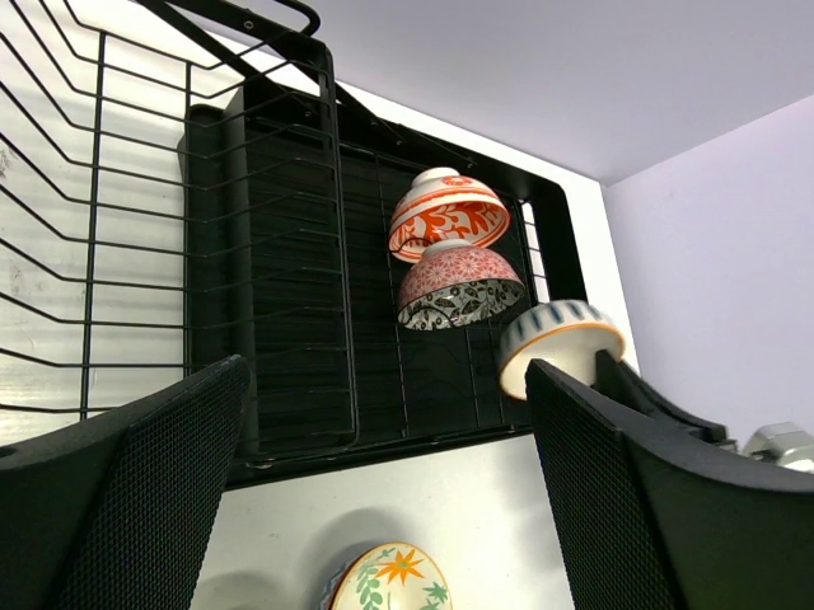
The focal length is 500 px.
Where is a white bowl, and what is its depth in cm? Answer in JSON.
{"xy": [564, 333], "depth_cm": 41.7}
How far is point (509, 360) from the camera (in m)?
0.432
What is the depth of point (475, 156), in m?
0.524
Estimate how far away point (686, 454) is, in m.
0.079
